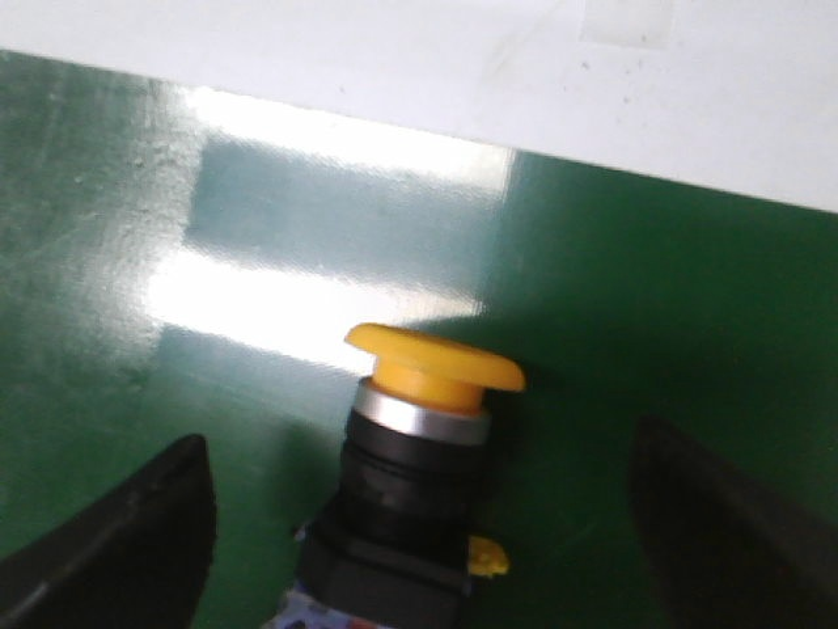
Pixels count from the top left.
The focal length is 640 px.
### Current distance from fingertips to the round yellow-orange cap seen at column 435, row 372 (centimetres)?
2.0 cm

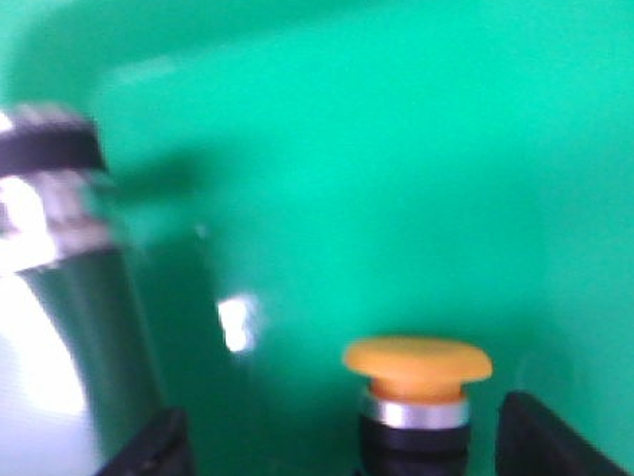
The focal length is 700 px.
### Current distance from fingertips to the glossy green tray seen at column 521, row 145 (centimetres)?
12.1 cm

